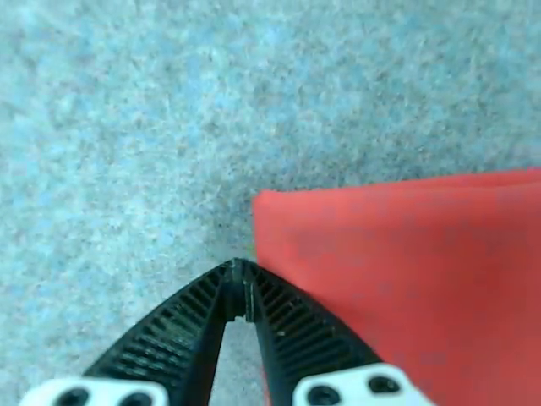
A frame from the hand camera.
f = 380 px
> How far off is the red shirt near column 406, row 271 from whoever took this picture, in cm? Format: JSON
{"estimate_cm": 11.4}
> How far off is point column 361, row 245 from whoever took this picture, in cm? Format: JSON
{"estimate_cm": 11.3}
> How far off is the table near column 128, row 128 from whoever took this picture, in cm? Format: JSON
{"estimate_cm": 11.1}
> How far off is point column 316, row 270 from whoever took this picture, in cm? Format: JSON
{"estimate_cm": 11.6}
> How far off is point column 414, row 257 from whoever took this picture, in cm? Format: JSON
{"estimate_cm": 11.3}
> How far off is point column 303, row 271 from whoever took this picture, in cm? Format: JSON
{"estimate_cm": 11.7}
